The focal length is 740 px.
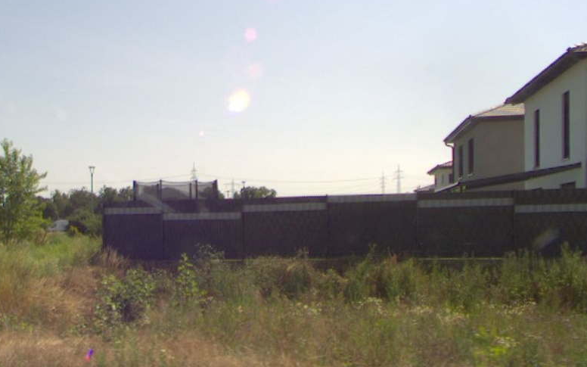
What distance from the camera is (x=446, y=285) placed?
797 inches

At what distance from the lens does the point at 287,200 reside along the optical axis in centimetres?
2273

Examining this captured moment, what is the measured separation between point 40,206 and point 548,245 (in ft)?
64.3

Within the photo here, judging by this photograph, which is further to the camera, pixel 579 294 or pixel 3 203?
pixel 3 203

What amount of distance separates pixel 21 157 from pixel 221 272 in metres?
12.8

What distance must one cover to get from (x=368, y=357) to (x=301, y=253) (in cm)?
1014

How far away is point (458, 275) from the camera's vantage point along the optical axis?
21.0 m

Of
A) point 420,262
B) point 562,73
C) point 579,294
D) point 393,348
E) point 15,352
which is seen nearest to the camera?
point 15,352

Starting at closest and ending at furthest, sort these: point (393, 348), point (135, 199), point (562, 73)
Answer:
point (393, 348), point (135, 199), point (562, 73)

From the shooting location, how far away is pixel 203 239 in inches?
902

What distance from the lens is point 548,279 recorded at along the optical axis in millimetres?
20035

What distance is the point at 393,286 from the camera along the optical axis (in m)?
19.7

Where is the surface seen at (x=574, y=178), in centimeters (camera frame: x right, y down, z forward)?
(898, -7, 2697)

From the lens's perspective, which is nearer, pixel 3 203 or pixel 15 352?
pixel 15 352

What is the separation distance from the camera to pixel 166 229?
2299 cm

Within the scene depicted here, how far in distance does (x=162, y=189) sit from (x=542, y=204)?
10.9 metres

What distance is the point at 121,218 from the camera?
76.0 ft

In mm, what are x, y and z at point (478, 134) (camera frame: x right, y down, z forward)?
(9114, -2323, 41116)

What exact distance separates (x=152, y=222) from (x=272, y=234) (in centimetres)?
378

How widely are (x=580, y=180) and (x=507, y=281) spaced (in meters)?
8.06

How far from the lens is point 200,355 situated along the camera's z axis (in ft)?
23.6

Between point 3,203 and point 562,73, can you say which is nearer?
point 562,73

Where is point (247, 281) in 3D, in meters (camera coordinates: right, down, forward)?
(-1.19, 2.38, 18.91)
